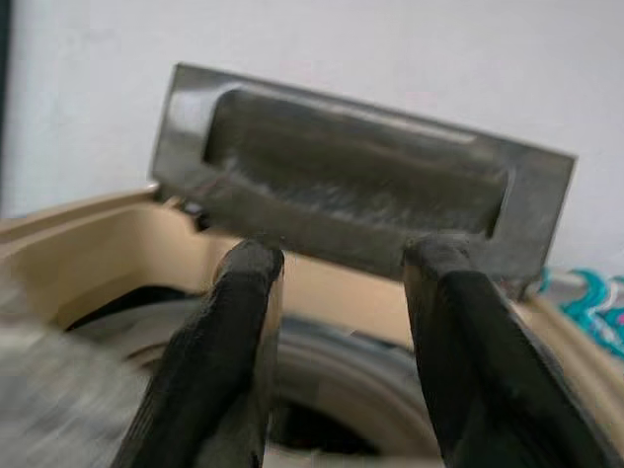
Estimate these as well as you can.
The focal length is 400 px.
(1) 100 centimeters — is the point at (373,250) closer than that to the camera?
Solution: yes
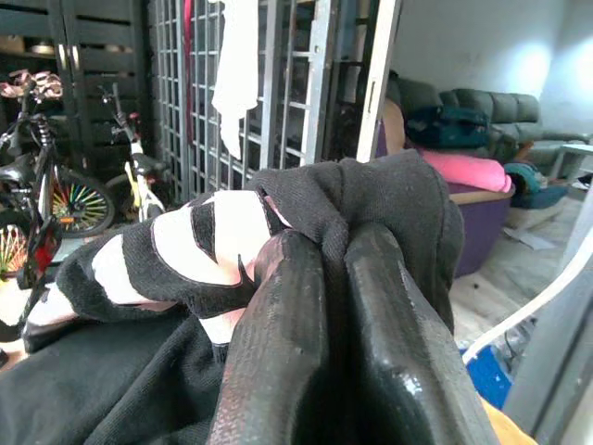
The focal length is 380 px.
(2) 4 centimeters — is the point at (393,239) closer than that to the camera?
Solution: no
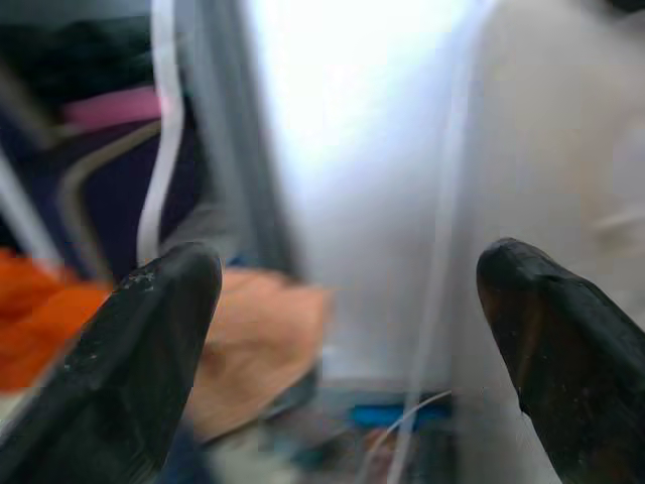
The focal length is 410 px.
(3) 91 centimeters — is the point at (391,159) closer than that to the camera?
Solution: yes
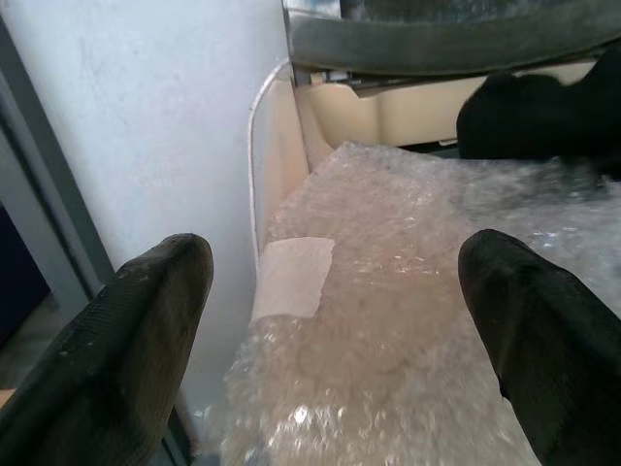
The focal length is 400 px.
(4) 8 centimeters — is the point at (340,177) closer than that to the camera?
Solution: no
